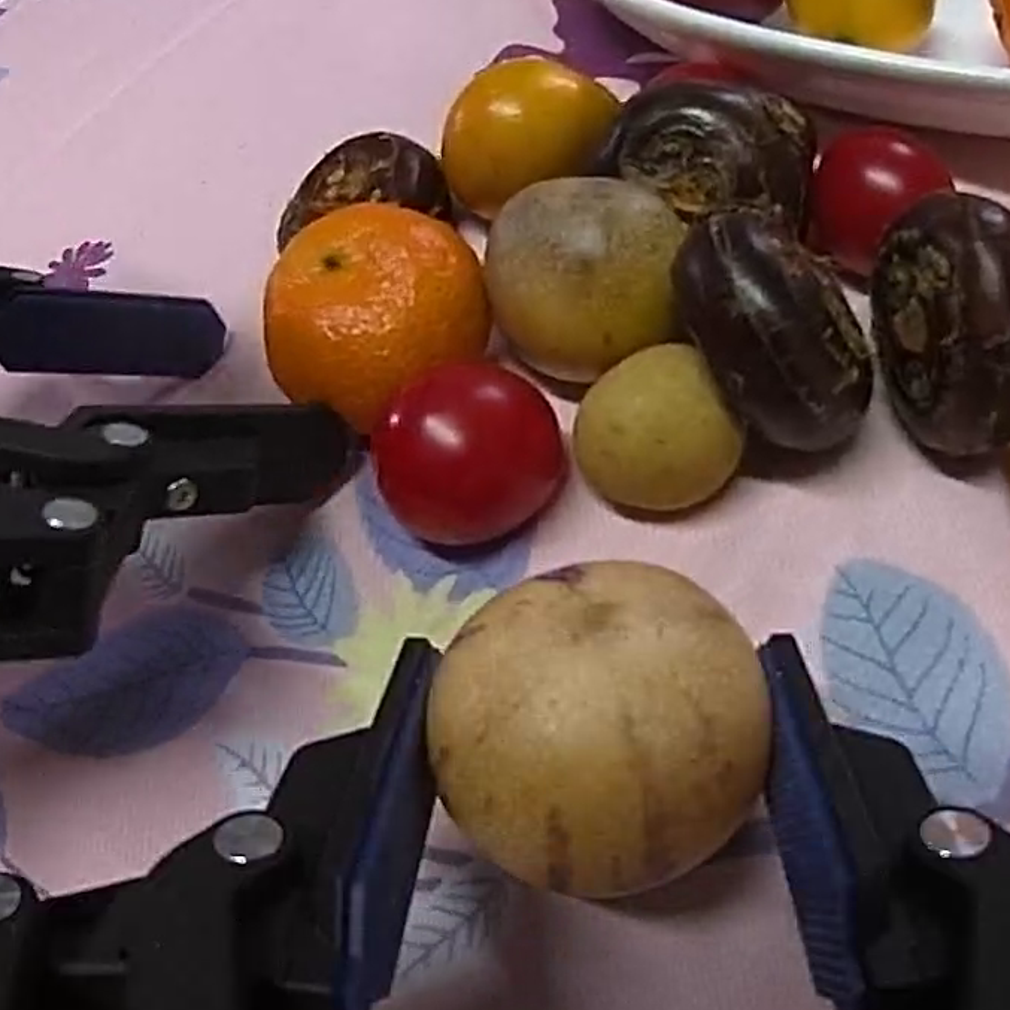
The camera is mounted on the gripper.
**Question:** Printed on a clear overhead transparency and flipped over, which side of the pale yellow striped fruit at (x=597, y=727) would the big orange at (x=370, y=308) show up on, right or left?
**Answer:** right

**Question:** If the arm is centered on the big orange at (x=370, y=308) and needs to be centered on the pale yellow striped fruit at (x=597, y=727), does it move right or left in the camera view?
**Answer:** right

**Question:** Would a camera move just long enough to touch the pale yellow striped fruit at (x=597, y=727) be too short to touch the big orange at (x=370, y=308)?
**Answer:** yes

**Question:** After mirroring the image left-to-right, which would appear higher, the pale yellow striped fruit at (x=597, y=727) or the big orange at (x=370, y=308)?
**Answer:** the big orange

